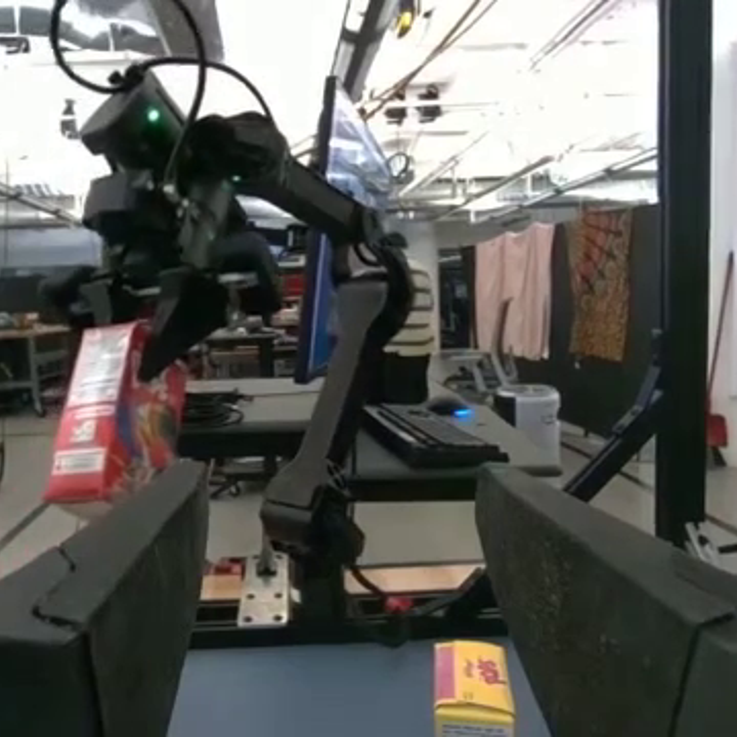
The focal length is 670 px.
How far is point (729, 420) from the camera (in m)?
3.825
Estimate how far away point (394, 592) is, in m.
0.717
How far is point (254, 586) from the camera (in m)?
0.741
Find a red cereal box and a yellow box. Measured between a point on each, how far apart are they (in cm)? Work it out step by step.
Red cereal box: at (117, 437), depth ≈ 39.0 cm
Yellow box: at (471, 676), depth ≈ 36.9 cm
Gap across the image ≈ 24.2 cm
Depth gap = 39.0 − 36.9 = 2.1 cm
Total distance = √(gap across the image² + depth gap²) = √(24.2² + 2.1²) = 24.3 cm
